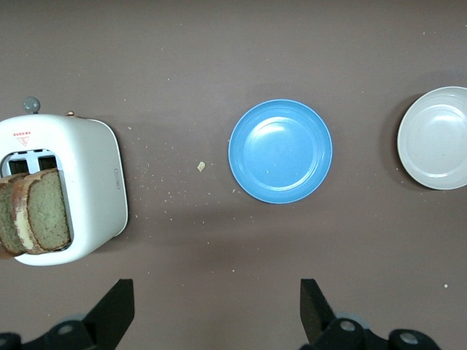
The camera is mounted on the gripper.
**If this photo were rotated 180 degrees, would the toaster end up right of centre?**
yes

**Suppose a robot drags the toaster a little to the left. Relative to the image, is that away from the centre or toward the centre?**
away from the centre

